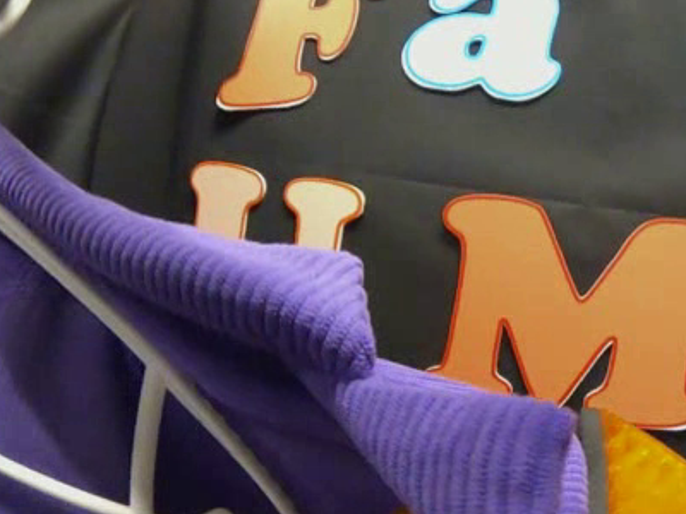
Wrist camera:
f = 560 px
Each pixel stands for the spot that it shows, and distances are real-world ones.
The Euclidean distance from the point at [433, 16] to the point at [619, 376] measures 72 centimetres.
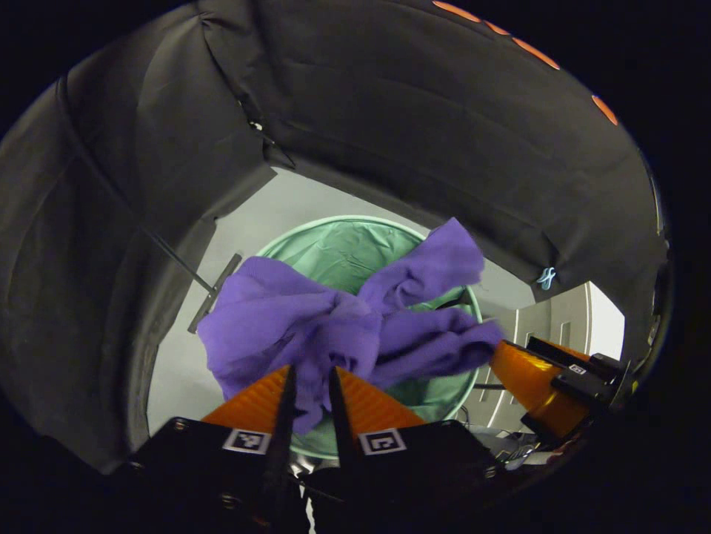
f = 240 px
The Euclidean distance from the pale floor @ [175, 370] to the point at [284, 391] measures 79 centimetres.
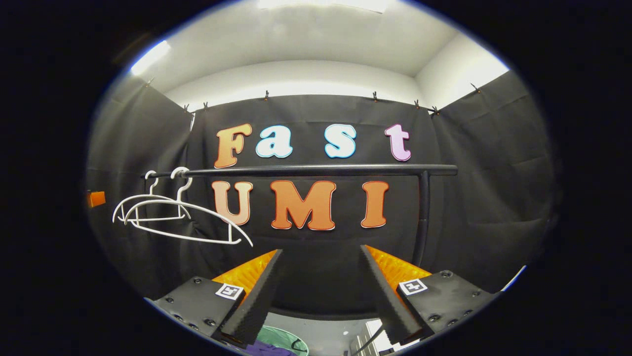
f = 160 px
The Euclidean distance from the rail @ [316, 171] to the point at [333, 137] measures 88 centimetres.
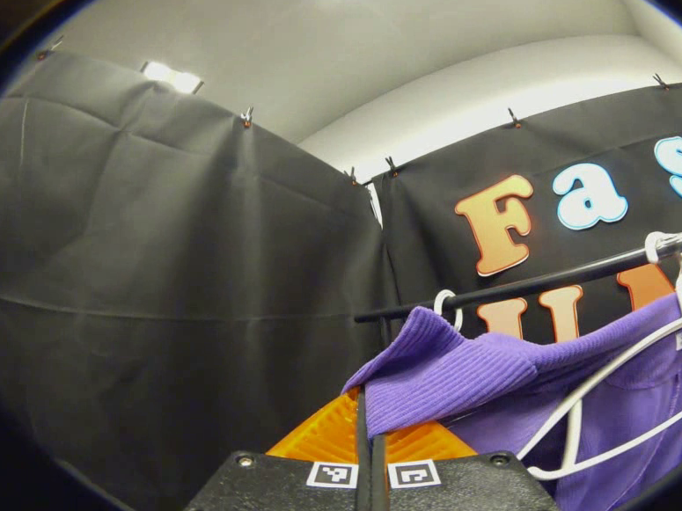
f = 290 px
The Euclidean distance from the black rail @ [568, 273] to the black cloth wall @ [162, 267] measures 54 centimetres.
